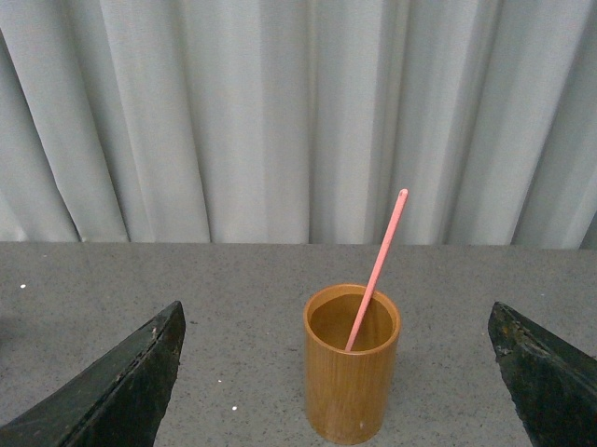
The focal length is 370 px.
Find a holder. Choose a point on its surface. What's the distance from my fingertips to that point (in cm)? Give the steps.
Where the fingertips would meet: pixel (328, 311), depth ~ 10.0 cm
Holder: pixel (352, 382), depth ~ 29.4 cm
Ahead = object depth - fingertip depth = 29.4 - 10.0 = 19.4 cm
Right of the fingertips ~ 3.4 cm
Down from the fingertips ~ 10.0 cm
Straight-line distance = sqrt(ahead**2 + right**2 + down**2) = sqrt(19.4**2 + 3.4**2 + 10.0**2) = 22.1 cm
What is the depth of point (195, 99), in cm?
54.0
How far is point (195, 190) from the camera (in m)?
0.591
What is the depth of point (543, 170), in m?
0.608
